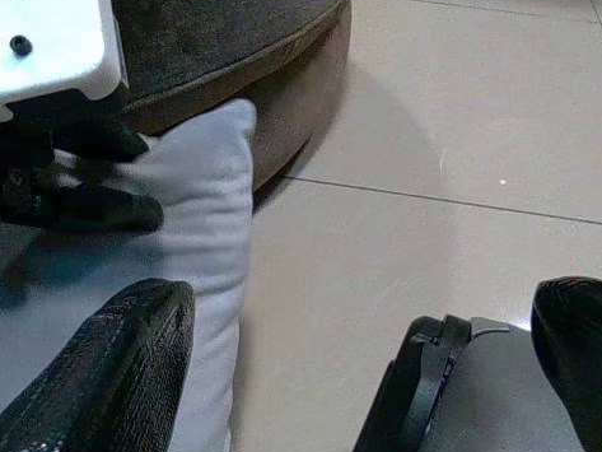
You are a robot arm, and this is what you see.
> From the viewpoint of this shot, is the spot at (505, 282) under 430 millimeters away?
Nope.
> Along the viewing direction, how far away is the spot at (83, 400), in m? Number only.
0.062
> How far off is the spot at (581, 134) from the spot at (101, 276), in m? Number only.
0.711
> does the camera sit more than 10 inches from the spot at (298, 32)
Yep.
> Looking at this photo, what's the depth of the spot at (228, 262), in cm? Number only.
28.3
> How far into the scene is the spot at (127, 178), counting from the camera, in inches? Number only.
9.9
